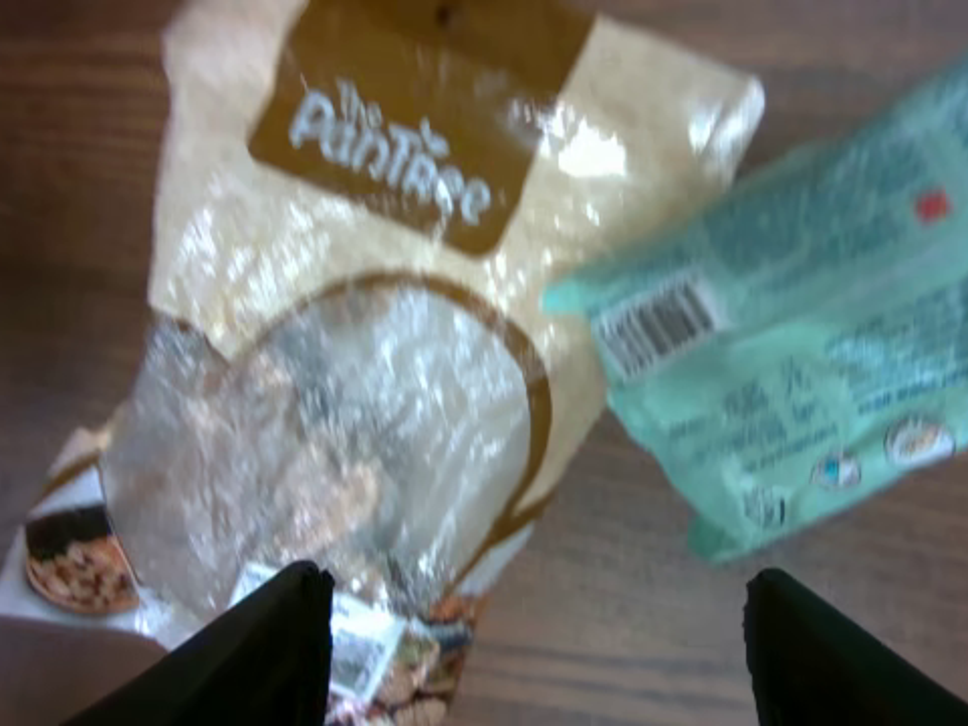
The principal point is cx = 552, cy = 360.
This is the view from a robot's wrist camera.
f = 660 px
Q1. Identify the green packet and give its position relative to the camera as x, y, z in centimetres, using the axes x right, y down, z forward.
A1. [7.2, -1.4, 12.3]

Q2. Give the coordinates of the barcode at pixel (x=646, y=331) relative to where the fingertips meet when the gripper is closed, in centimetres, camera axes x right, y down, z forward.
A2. [2.2, -4.1, 5.4]

